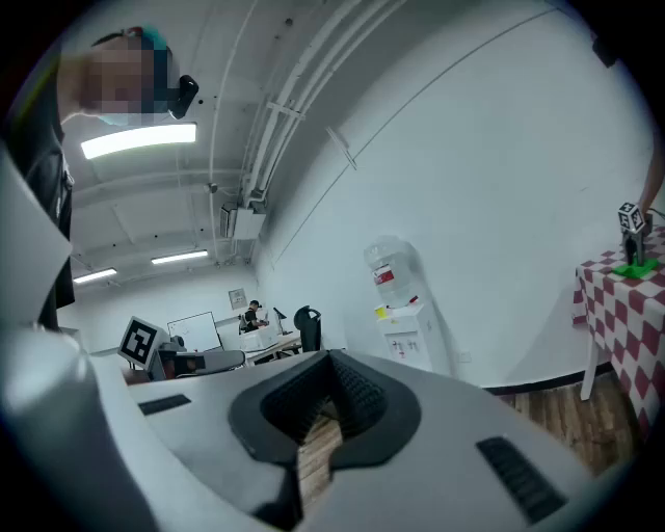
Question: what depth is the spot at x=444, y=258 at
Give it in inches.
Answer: Approximately 33.9 in.

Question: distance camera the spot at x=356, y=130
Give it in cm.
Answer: Around 112.0 cm.

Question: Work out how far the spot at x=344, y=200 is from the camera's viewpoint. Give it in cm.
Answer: Approximately 140.6 cm.

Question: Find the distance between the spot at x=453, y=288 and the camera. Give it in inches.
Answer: About 33.1 in from the camera.

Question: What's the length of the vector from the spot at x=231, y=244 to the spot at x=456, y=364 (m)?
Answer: Looks like 4.546 m.

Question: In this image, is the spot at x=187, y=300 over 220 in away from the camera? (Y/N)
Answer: N

